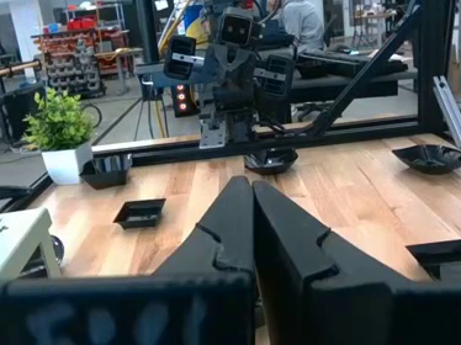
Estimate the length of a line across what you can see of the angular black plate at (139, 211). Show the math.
True span ≈ 5.1 cm
Edge pixels: (116, 216), (160, 212)
Span in the image = √((160 - 116)² + (216 - 212)²) = 44 px
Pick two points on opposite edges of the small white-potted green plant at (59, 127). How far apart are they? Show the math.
True span ≈ 12.9 cm
Edge pixels: (55, 182), (62, 92)
Span in the image = √((62 - 55)² + (182 - 92)²) = 90 px
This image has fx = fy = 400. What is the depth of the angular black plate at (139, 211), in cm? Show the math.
Distance = focal length × true span / span in the image = 400 × 5.1 / 44 = 46.4 cm
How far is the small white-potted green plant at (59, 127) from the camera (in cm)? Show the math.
Distance = focal length × true span / span in the image = 400 × 12.9 / 90 = 57.3 cm
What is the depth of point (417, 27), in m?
0.601
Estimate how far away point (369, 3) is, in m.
3.481
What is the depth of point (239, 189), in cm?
9.7
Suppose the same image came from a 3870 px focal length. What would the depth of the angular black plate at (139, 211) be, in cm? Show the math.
Distance = focal length × true span / span in the image = 3870 × 5.1 / 44 = 448.6 cm
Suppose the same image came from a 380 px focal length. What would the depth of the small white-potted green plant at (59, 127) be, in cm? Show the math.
Distance = focal length × true span / span in the image = 380 × 12.9 / 90 = 54.5 cm
